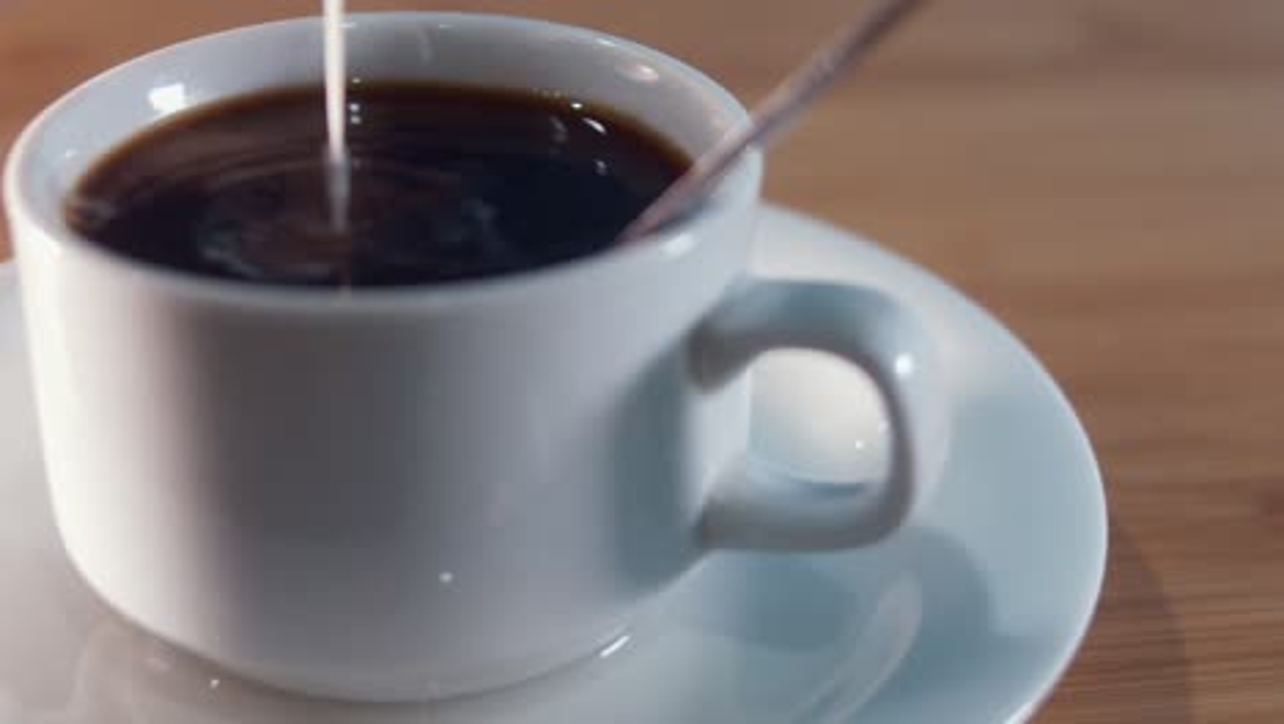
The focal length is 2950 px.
Not the length, the width: how wide is the cup handle at [865, 349]?
=> 2.8 centimeters
